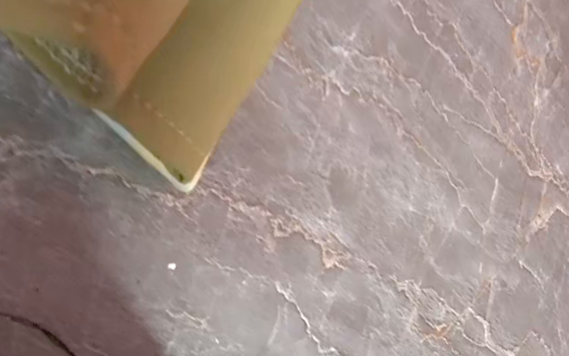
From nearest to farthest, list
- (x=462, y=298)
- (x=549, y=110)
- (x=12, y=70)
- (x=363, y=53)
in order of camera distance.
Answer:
(x=12, y=70)
(x=363, y=53)
(x=462, y=298)
(x=549, y=110)

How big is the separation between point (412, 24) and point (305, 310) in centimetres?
10.5

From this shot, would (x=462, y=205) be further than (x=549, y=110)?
No

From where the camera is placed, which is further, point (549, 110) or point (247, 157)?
point (549, 110)

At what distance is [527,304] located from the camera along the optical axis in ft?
0.837

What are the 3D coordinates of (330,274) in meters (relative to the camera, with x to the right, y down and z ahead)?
(0.014, 0.031, 0.173)

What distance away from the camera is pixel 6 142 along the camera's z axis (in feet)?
0.344

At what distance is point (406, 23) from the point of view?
7.99 inches

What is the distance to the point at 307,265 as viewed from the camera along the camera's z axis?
16.6 cm

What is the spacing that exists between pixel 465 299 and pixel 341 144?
92 millimetres

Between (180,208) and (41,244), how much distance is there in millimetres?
40

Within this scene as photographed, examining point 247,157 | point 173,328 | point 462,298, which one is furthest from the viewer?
point 462,298

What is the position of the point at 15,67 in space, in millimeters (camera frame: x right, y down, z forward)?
(-62, -24, 107)

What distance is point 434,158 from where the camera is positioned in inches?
8.34

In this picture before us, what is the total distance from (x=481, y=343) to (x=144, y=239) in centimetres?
16.6

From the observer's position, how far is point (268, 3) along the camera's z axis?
0.120 metres

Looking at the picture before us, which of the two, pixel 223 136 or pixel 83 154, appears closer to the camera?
pixel 83 154

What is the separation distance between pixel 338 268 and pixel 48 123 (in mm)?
105

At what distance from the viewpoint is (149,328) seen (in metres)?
0.126

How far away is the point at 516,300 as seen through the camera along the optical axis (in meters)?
0.249

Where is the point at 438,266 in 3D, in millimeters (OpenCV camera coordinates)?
(57, 34, 212)

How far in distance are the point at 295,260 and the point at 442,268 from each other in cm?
7.7

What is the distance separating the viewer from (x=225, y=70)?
0.373ft
